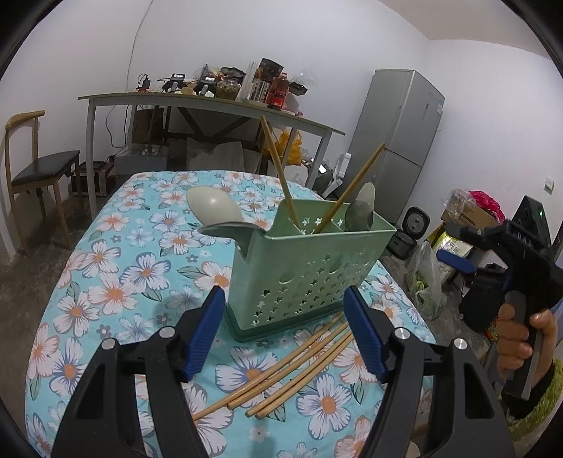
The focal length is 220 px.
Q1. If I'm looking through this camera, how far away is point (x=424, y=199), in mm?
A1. About 1962 mm

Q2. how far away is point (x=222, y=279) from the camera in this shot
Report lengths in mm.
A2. About 282 mm

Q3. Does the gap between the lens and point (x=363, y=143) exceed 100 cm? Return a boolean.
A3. True

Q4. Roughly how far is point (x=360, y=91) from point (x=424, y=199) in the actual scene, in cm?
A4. About 139.3 cm

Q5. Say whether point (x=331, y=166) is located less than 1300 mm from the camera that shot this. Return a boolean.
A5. False

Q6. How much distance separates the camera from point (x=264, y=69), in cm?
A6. About 132.0 cm

